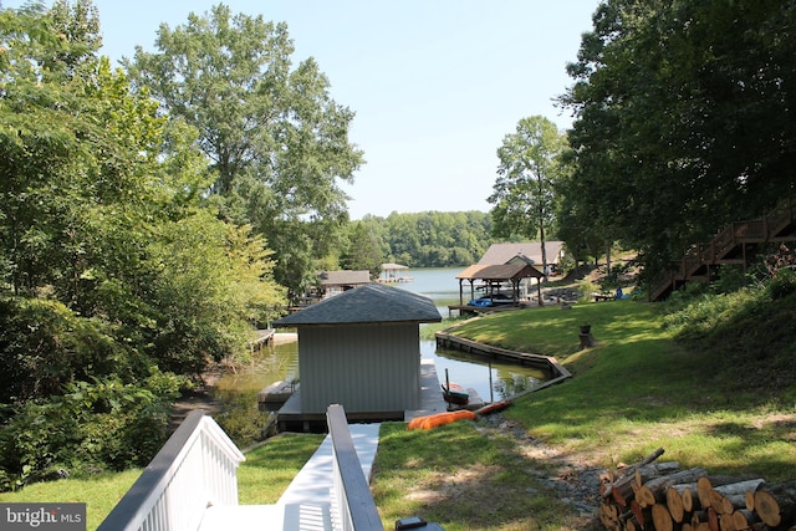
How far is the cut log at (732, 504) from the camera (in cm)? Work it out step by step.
Opposite edges: (720, 503), (745, 503)
Actual size ≈ 17.9 cm
Size in pixels = 745 - 720 = 25 px
Focal length ≈ 560 px
Distance from the camera = focal length * actual size / size in pixels = 560 * 17.9 / 25 = 401.0 cm
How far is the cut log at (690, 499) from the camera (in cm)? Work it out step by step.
Opposite edges: (687, 486), (692, 511)
Actual size ≈ 20.1 cm
Size in pixels = sqrt((692 - 687)^2 + (511 - 486)^2) = 25 px
Distance from the camera = focal length * actual size / size in pixels = 560 * 20.1 / 25 = 450.2 cm
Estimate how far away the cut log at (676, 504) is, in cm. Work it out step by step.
Opposite edges: (673, 485), (677, 523)
Actual size ≈ 30.1 cm
Size in pixels = sqrt((677 - 673)^2 + (523 - 485)^2) = 38 px
Distance from the camera = focal length * actual size / size in pixels = 560 * 30.1 / 38 = 443.6 cm
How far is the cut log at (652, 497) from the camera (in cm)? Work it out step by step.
Opposite edges: (636, 495), (664, 495)
Actual size ≈ 24.1 cm
Size in pixels = 664 - 636 = 28 px
Distance from the camera = focal length * actual size / size in pixels = 560 * 24.1 / 28 = 482.0 cm
